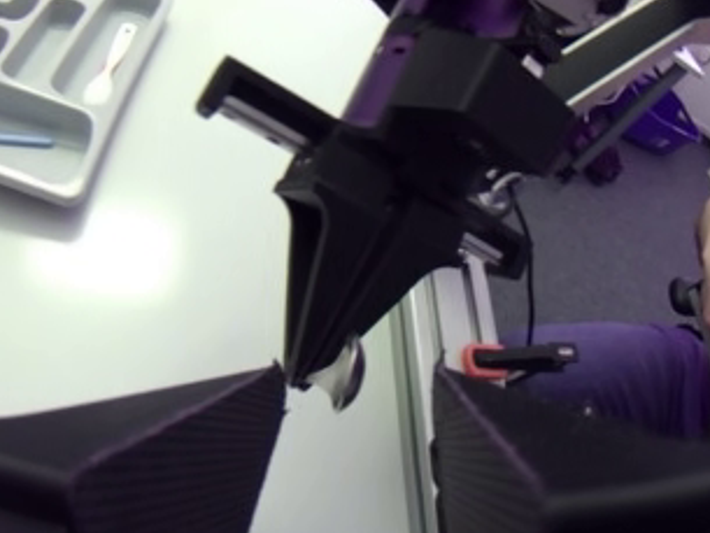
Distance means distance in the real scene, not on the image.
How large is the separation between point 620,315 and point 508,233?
1816 millimetres

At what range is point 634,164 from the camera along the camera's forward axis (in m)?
2.449

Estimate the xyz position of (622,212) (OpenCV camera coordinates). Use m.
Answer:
(1.206, -0.233, 2.157)

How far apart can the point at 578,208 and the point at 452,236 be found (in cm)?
199.9

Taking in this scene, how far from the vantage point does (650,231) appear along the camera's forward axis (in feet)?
7.216

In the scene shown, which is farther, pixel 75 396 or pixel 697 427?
pixel 697 427

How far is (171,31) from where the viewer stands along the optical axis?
510 millimetres

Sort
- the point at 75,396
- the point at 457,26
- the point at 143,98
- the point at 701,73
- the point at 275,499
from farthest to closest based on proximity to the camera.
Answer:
1. the point at 701,73
2. the point at 143,98
3. the point at 275,499
4. the point at 75,396
5. the point at 457,26

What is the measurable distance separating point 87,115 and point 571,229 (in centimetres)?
186.4

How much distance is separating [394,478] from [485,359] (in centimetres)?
11.7

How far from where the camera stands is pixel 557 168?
205.3 centimetres

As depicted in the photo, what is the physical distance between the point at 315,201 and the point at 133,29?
43.1 centimetres

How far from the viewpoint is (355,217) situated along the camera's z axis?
0.185 m

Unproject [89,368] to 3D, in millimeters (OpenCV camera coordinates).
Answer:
(-183, 72, 327)

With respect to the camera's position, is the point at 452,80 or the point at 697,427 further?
the point at 697,427

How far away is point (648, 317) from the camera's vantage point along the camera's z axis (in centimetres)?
186.0

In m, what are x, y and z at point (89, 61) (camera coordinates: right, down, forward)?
(-0.261, -0.194, 0.439)

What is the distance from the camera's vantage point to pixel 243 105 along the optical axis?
0.182 m

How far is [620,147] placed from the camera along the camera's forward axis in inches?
97.34

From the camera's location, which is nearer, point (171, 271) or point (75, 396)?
point (75, 396)

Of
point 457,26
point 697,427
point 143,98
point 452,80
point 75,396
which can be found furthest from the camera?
point 697,427

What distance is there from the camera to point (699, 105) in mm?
2925

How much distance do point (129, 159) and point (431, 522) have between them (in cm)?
37.8
